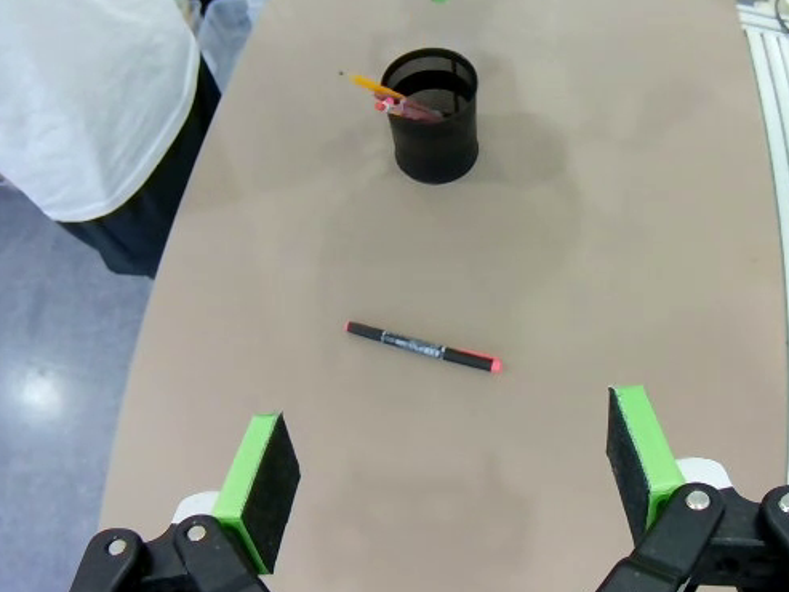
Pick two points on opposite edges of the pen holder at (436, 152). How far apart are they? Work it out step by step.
Physical size ≈ 12.4 cm
Opposite edges: (423, 50), (447, 181)
Size in the image = sqrt((447 - 423)^2 + (181 - 50)^2) = 133 px
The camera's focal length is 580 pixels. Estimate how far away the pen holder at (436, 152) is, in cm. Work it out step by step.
Depth = focal length * physical size / size in the image = 580 * 12.4 / 133 = 54.1 cm
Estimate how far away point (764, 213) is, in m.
0.520
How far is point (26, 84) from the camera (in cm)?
46.6
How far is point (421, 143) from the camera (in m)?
0.494
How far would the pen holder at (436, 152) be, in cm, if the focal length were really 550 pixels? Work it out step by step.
Depth = focal length * physical size / size in the image = 550 * 12.4 / 133 = 51.3 cm
